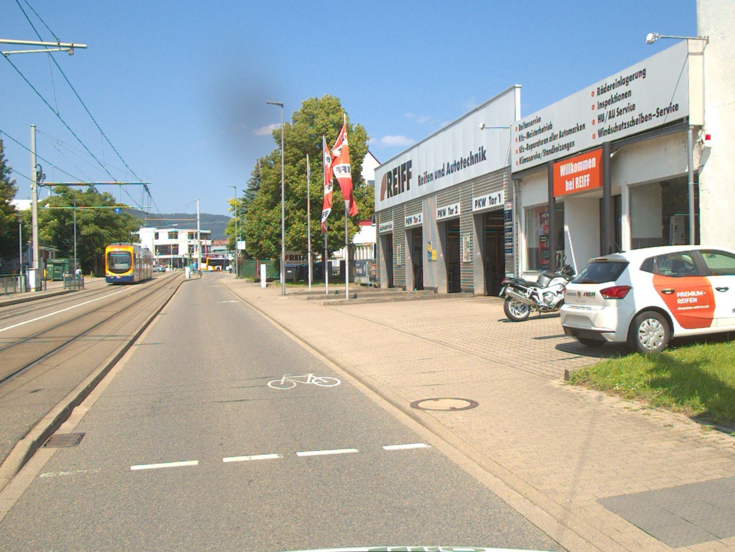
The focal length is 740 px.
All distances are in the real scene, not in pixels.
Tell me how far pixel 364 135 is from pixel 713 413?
150 feet

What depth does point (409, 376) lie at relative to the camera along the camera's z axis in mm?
9916

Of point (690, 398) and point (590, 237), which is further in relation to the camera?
point (590, 237)

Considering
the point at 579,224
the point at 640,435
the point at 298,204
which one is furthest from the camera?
the point at 298,204

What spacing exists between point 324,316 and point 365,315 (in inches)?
51.1

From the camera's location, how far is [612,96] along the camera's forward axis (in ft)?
59.9

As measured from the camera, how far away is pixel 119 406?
884 cm

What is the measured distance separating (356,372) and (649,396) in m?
4.37

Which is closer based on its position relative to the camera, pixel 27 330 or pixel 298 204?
pixel 27 330

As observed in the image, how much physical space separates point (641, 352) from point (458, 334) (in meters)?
5.84

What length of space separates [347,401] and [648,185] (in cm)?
1261

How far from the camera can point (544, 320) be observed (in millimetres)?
16193

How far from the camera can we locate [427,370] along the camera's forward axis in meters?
10.5

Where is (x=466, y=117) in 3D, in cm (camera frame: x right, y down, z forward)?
(384, -590, 2881)

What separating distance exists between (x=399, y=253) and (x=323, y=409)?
31.1 m

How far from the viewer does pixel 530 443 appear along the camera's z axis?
6.28 m

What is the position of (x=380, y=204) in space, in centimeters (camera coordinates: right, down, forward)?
(76, -391, 4247)

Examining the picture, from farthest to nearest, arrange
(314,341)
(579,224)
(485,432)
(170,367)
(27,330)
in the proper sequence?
1. (579,224)
2. (27,330)
3. (314,341)
4. (170,367)
5. (485,432)

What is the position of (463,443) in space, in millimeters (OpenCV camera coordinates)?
(836, 1389, 6453)

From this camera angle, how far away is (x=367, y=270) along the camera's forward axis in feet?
155

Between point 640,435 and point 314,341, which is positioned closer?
point 640,435

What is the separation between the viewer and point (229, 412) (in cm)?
811

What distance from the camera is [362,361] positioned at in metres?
11.7
